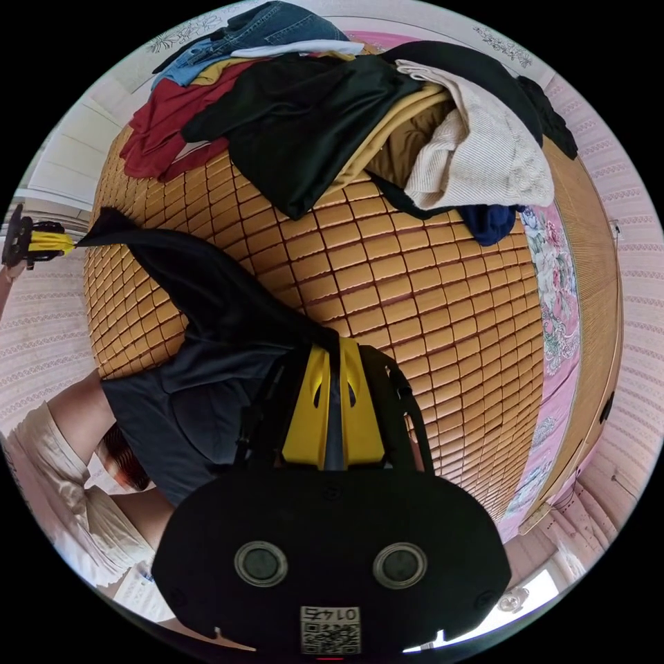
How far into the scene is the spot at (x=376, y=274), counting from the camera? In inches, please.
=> ~6.9 inches
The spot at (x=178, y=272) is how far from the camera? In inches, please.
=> ~6.7 inches
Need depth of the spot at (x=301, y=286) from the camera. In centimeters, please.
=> ~17.7 centimeters
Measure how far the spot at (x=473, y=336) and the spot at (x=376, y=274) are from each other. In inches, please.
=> ~5.3 inches
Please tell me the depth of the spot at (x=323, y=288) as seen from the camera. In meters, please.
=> ~0.178 meters
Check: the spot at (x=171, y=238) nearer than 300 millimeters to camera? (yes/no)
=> yes
